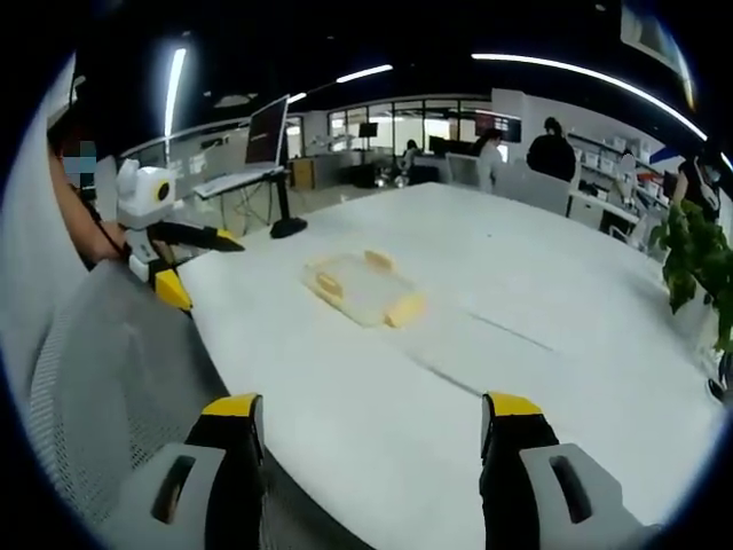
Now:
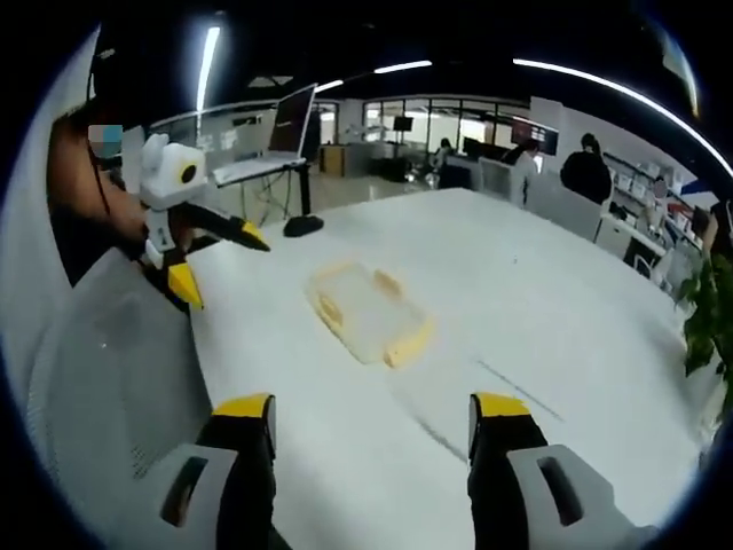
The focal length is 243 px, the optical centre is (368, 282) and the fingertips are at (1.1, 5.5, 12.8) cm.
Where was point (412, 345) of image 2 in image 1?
[408, 308]
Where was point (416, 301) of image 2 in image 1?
[406, 276]
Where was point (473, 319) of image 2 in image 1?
[460, 284]
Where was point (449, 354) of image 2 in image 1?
[443, 312]
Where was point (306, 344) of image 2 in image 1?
[309, 318]
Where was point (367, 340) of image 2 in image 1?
[366, 309]
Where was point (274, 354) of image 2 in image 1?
[279, 331]
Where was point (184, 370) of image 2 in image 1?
[191, 358]
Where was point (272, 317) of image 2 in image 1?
[272, 302]
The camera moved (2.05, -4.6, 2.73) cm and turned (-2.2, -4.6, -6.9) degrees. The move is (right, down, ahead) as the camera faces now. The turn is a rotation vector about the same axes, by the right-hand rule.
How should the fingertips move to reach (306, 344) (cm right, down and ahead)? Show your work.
Same point in image 1: (309, 318)
Lens distortion: small
Corrected for the turn = (309, 318) rotated by (2.2, 4.6, 6.9) degrees = (326, 302)
Parallax in y = 302 − 344 = -42 px
Pixels from centre = 302 − 282 = 20 px
Depth = (focal length × move down − pixels from centre × move ahead) / parallax = (243 × (-4.6) − 20 × 2.73) / (-42) = (-1117.8 − 54.6) / (-42) = -1172.4 / (-42) = 27.9 cm
Right of the camera ≈ -7.5 cm
Down from the camera ≈ 7.4 cm
Offset = (right, down, depth) − fingertips = (-7.5, 7.4, 27.9) − (1.1, 5.5, 12.8) = (-8.6, 1.9, 15.1) cm
Is that point where the fingertips would close? no
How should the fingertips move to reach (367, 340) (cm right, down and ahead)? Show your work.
Same point in image 1: (366, 309)
Lens distortion: small
Corrected for the turn = (366, 309) rotated by (2.2, 4.6, 6.9) degrees = (383, 300)
Parallax in y = 300 − 340 = -40 px
Pixels from centre = 300 − 282 = 18 px
Depth = (focal length × move down − pixels from centre × move ahead) / parallax = (243 × (-4.6) − 18 × 2.73) / (-40) = (-1117.8 − 49.14) / (-40) = -1166.94 / (-40) = 29.2 cm
Right of the camera ≈ -0.2 cm
Down from the camera ≈ 7.1 cm
Offset = (right, down, depth) − fingertips = (-0.2, 7.1, 29.2) − (1.1, 5.5, 12.8) = (-1.3, 1.6, 16.4) cm
Is that point where the fingertips would close? no
